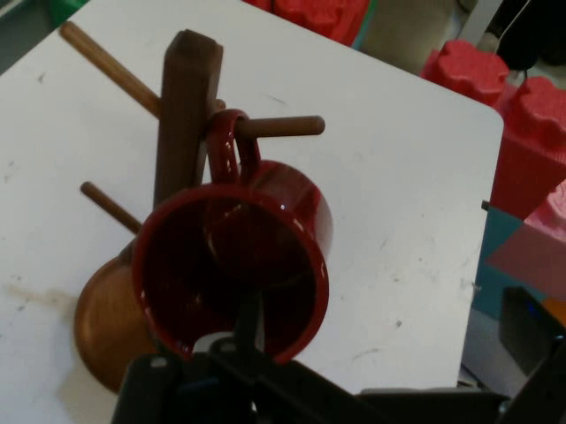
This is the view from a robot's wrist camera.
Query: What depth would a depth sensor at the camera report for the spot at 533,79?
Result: Maybe 0.941 m.
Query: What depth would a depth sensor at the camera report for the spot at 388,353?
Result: Maybe 0.526 m.
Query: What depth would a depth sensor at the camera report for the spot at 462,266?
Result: Maybe 0.608 m.
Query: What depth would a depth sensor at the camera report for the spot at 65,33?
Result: Maybe 0.264 m.
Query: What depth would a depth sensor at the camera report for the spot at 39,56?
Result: Maybe 0.660 m.
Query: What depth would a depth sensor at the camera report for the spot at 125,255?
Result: Maybe 0.489 m.
